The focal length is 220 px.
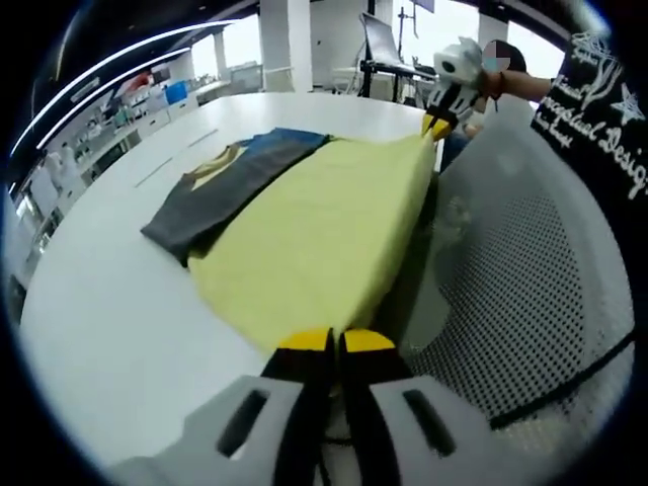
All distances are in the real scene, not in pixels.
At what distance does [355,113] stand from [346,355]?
0.590 metres

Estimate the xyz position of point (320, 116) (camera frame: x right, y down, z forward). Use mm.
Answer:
(-35, -321, 501)

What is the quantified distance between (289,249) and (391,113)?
545 mm

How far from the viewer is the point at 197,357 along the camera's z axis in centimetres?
14.0

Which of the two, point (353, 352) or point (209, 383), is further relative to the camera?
point (209, 383)

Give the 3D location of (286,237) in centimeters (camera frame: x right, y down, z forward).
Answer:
(-4.7, -0.1, 20.6)

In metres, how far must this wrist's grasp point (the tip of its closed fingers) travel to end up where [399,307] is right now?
0.075

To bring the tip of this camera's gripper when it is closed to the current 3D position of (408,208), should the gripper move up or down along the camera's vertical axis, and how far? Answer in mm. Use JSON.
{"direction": "up", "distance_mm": 77}

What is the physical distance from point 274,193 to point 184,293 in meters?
0.162

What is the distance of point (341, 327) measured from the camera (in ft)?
0.387

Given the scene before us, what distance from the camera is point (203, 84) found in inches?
137.85

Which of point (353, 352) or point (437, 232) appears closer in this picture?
point (353, 352)

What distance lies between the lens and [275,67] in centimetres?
328.7

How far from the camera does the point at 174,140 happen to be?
1.687ft

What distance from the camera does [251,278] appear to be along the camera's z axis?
179mm

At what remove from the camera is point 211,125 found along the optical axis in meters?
0.556

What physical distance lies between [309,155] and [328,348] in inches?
12.25

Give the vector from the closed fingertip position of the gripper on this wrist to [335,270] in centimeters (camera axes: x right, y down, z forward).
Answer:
(0.4, -2.5, 3.9)

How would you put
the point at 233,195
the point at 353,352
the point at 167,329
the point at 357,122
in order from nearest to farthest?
1. the point at 353,352
2. the point at 167,329
3. the point at 233,195
4. the point at 357,122

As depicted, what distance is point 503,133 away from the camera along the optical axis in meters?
0.148

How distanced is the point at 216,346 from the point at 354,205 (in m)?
0.194

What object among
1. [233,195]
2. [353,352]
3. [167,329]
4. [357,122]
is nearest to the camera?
[353,352]

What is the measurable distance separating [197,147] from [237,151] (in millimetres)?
192

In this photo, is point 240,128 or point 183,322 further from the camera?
point 240,128

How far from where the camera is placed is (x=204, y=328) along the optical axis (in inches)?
6.27

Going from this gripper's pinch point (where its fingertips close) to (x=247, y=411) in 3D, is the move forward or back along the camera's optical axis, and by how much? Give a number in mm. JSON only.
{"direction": "back", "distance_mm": 79}

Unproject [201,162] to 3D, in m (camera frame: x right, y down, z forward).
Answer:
(-0.276, -0.159, 0.367)
